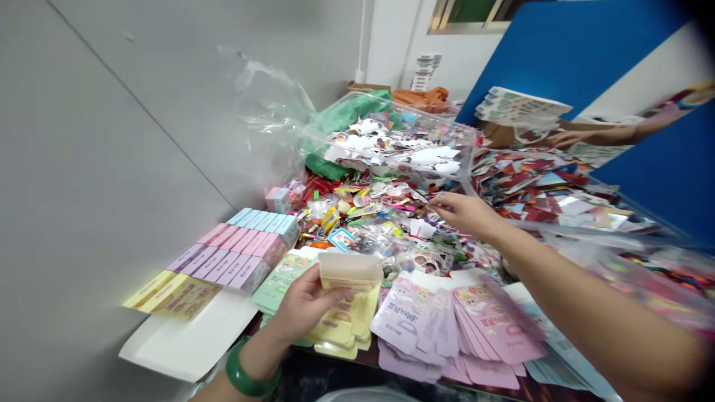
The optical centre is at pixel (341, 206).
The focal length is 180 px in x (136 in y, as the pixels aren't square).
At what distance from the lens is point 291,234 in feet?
1.328

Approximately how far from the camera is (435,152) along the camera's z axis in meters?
0.494

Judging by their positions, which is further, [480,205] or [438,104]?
[438,104]

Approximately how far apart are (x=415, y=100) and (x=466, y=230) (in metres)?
1.563

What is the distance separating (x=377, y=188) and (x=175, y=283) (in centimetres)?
47.5

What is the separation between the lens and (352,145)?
546 mm

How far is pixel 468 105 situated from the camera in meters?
0.929

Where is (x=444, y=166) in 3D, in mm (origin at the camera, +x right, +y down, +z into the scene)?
(267, -137, 456)

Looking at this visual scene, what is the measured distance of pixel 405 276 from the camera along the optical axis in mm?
322

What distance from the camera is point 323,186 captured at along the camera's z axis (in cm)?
60.8

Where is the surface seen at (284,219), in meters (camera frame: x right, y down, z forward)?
(-0.128, 0.040, 0.393)

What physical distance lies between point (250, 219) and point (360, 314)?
0.324m

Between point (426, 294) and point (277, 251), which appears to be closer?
point (426, 294)

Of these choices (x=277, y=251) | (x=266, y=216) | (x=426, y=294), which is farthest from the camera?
(x=266, y=216)

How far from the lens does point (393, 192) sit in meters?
0.453

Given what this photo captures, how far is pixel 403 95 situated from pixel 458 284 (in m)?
1.723

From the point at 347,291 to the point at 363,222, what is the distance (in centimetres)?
20.5

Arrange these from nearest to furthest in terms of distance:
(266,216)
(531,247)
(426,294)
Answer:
(531,247) → (426,294) → (266,216)

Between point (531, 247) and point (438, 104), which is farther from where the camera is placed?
point (438, 104)

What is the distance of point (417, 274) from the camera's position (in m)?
0.328

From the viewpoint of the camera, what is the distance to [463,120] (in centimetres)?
98.1

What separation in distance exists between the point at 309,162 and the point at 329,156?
13.1cm

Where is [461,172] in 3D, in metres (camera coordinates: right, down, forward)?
(0.302, -0.109, 0.438)
